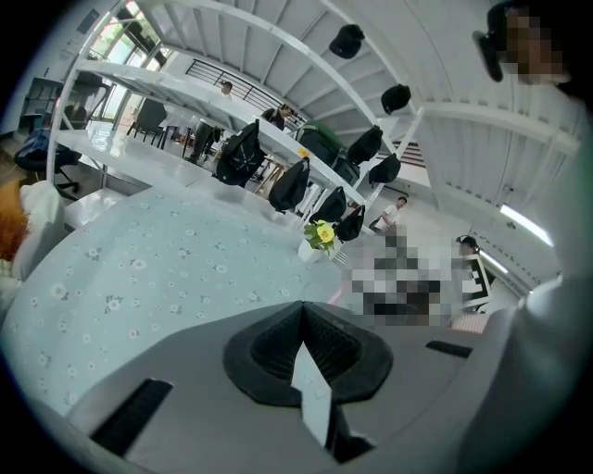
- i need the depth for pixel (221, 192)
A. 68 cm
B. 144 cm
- A.
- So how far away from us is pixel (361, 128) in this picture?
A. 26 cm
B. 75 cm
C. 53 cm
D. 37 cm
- B.
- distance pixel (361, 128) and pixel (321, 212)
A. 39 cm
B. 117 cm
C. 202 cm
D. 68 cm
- D.
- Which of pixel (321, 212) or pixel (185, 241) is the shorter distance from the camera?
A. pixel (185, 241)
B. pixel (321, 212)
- A.
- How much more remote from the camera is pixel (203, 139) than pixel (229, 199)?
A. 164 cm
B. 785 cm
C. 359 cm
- A.
